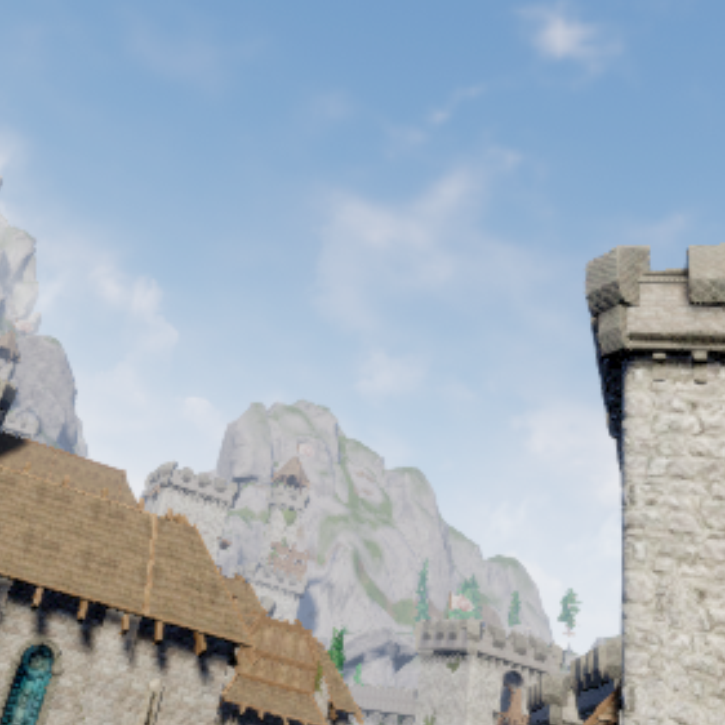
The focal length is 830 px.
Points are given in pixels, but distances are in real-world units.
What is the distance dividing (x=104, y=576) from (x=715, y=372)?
1828 cm

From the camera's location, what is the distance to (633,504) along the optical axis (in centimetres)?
2378

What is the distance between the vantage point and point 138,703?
23970 millimetres

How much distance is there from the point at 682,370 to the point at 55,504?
18888mm

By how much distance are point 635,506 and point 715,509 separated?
1.84 m

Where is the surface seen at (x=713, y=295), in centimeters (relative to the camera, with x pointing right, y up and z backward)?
(947, 204, -2473)

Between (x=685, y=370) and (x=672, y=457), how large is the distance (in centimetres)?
261

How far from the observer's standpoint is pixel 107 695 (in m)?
23.4

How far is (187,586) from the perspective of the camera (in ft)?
84.5

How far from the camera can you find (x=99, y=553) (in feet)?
81.5

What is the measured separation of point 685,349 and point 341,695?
106 ft

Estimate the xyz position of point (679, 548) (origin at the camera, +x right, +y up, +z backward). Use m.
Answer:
(7.69, -4.50, -23.00)

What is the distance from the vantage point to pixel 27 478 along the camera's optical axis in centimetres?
2534

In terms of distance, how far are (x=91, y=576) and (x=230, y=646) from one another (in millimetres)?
4777

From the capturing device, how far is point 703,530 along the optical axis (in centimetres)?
2304

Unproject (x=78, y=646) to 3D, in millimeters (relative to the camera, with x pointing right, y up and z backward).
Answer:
(-8255, -7996, -23553)

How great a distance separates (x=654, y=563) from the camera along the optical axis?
2299 centimetres

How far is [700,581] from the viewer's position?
74.0ft
